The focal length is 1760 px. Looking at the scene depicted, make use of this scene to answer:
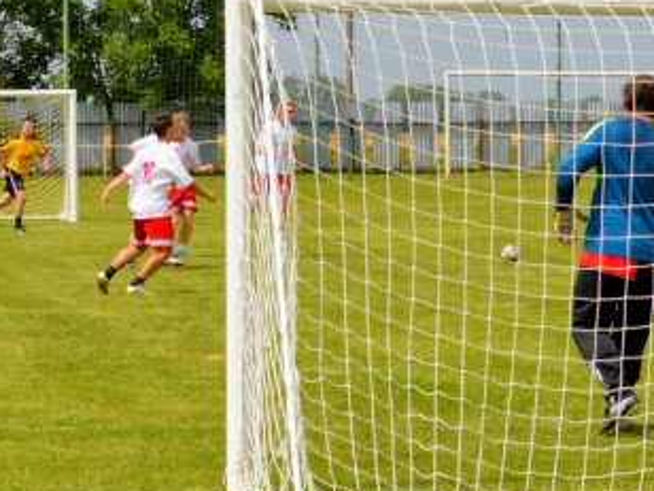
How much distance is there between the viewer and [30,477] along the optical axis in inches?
317

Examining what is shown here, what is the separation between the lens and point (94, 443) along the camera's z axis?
8926 mm

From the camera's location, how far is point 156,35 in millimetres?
36810

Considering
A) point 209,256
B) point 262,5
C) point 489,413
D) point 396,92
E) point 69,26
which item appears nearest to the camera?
point 262,5

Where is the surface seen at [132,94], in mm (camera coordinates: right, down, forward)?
(-4182, -3248, 37871)

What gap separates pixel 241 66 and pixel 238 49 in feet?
0.25

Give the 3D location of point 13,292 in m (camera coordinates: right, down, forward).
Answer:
(-2.89, 0.43, 16.33)

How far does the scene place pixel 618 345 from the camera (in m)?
9.02

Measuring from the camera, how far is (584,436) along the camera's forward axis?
9043 mm

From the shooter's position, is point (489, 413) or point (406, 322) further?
point (406, 322)

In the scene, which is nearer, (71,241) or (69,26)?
(71,241)

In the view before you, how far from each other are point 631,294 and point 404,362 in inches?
130

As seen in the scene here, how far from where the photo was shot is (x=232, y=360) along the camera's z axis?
788 centimetres

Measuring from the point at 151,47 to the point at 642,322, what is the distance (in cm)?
2867

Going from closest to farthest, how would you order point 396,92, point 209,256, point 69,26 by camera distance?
point 396,92 → point 209,256 → point 69,26

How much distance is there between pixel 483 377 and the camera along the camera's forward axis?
11.1 meters

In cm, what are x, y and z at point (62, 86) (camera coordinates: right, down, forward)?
(-552, -333, 3678)

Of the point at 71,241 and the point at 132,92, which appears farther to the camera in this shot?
the point at 132,92

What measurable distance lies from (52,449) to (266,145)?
2.16 meters

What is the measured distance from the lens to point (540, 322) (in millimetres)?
14327

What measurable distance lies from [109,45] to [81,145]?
3.99 m

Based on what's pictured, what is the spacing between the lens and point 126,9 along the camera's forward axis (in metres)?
36.8

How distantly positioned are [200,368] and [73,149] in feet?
60.2
